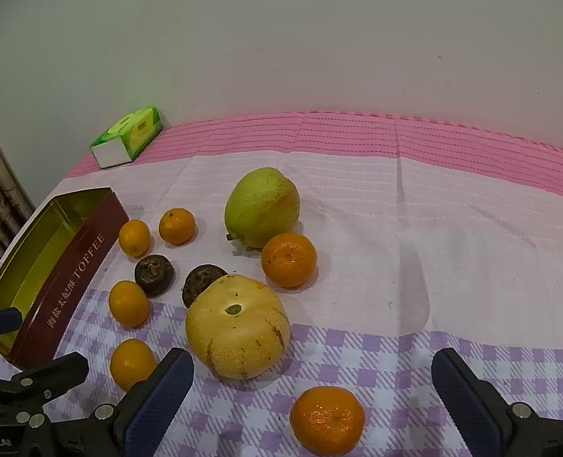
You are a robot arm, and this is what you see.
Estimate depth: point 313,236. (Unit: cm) Somewhere near 26 centimeters.
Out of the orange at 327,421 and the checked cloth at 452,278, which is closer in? The orange is closer to the camera.
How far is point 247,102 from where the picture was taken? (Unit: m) I'd estimate 0.49 meters.
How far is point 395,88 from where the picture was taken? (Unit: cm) 40 centimeters or so.
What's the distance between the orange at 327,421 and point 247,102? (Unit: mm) I'd say 504 millimeters.
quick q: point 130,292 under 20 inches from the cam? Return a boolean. true
